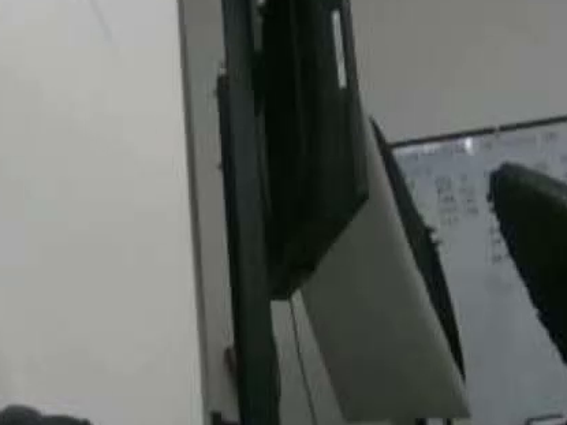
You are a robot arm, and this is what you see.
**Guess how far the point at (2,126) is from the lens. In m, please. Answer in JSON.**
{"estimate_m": 0.910}

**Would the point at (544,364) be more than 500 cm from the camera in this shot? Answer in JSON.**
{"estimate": false}

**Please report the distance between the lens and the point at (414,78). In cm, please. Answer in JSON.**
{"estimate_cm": 324.9}

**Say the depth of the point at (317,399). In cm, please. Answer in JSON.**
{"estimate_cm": 296.7}

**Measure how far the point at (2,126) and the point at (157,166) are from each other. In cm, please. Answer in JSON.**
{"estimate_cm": 23.4}

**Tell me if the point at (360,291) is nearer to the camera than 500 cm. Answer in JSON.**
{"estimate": true}

